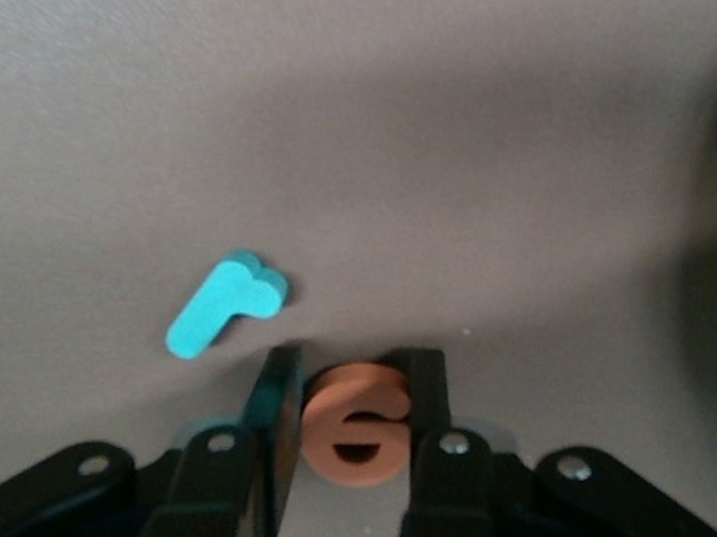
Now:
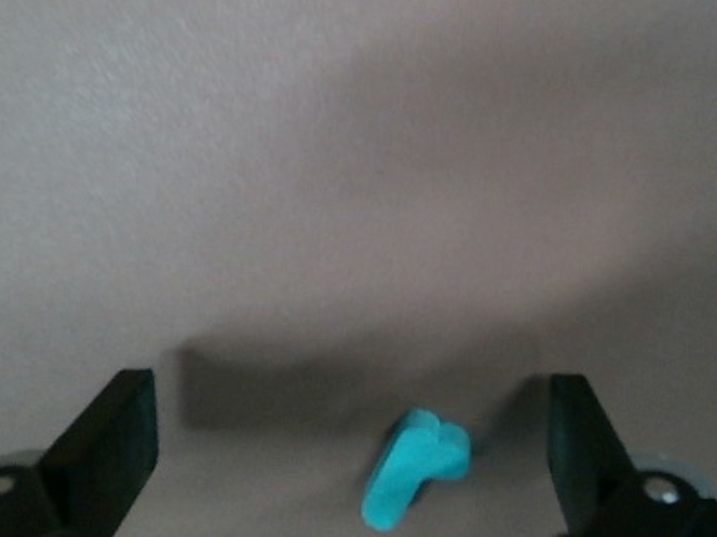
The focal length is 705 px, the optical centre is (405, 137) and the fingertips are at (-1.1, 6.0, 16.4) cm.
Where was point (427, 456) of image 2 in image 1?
[240, 291]
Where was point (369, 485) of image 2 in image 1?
[180, 310]
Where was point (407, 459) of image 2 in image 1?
[220, 291]
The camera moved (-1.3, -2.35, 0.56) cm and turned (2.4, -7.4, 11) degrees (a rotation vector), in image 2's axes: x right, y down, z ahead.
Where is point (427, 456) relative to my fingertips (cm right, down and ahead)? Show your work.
Same point in image 1: (240, 291)
Lens distortion: small
With the camera's turn undone = (240, 291) rotated by (-2.4, 7.4, -11) degrees = (367, 339)
Parallax in y = 339 - 456 = -117 px
Pixels from centre = 339 - 137 = 202 px
Depth = (focal length * move down - pixels from centre * move ahead) / parallax = (705 * (-2.35) - 202 * 0.56) / (-117) = (-1656.75 - 113.12) / (-117) = -1769.87 / (-117) = 15.1 cm
Right of the camera = (x - centre x) * depth / focal length = (427 - 405) * 15.1 / 705 = 0.5 cm
Down from the camera = (y - centre y) * depth / focal length = (456 - 137) * 15.1 / 705 = 6.8 cm
From the fingertips = (right, down, depth) - fingertips = (0.5, 6.8, 15.1) - (-1.1, 6.0, 16.4) = (1.6, 0.8, -1.3) cm
Between the fingers? yes
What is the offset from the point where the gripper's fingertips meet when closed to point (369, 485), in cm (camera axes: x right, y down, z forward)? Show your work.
Same point in image 1: (180, 310)
Lens distortion: small
With the camera's turn undone = (180, 310) rotated by (-2.4, 7.4, -11) degrees = (313, 367)
Parallax in y = 367 - 485 = -118 px
Pixels from centre = 367 - 137 = 230 px
Depth = (focal length * move down - pixels from centre * move ahead) / parallax = (705 * (-2.35) - 230 * 0.56) / (-118) = (-1656.75 - 128.8) / (-118) = -1785.55 / (-118) = 15.1 cm
Right of the camera = (x - centre x) * depth / focal length = (369 - 405) * 15.1 / 705 = -0.8 cm
Down from the camera = (y - centre y) * depth / focal length = (485 - 137) * 15.1 / 705 = 7.5 cm
From the fingertips = (right, down, depth) - fingertips = (-0.8, 7.5, 15.1) - (-1.1, 6.0, 16.4) = (0.3, 1.5, -1.3) cm
Between the fingers? maybe
